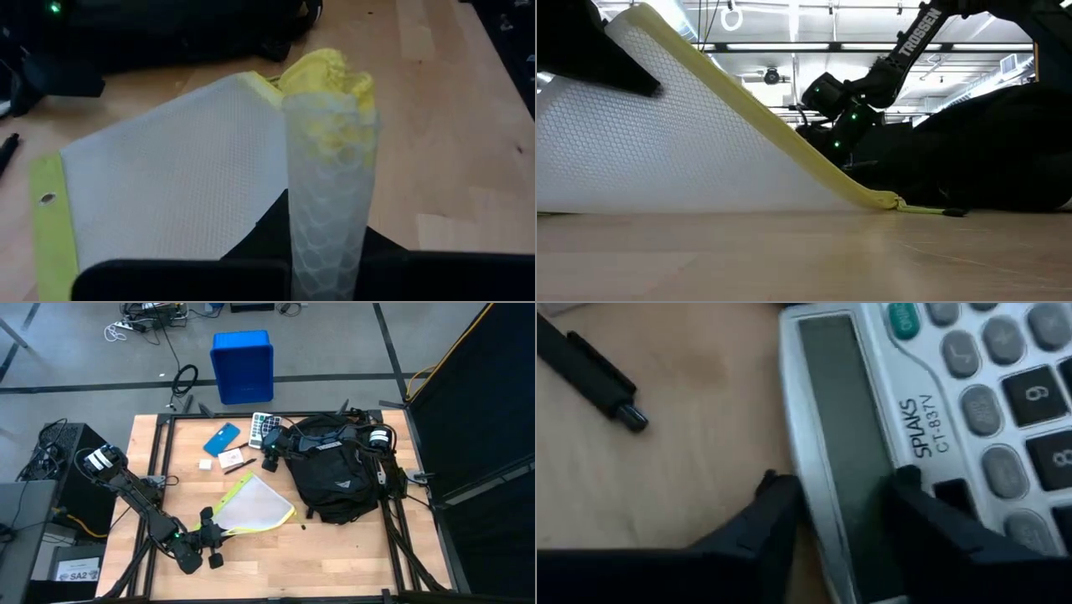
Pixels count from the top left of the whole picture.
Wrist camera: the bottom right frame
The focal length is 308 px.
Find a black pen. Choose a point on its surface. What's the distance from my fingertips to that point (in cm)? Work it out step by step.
Where the fingertips would meet: at (838, 488), depth ≈ 10.9 cm
Black pen: at (583, 369), depth ≈ 9.5 cm
Forward = object depth − fingertip depth = 9.5 − 10.9 = -1.4 cm
Right of the fingertips ≈ -8.1 cm
Down from the fingertips ≈ -3.9 cm
Distance = √(forward² + right² + down²) = √((-1.4)² + (-8.1)² + (-3.9)²) = 9.1 cm
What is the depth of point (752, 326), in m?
0.13
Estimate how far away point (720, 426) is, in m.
0.11
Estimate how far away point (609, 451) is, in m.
0.10
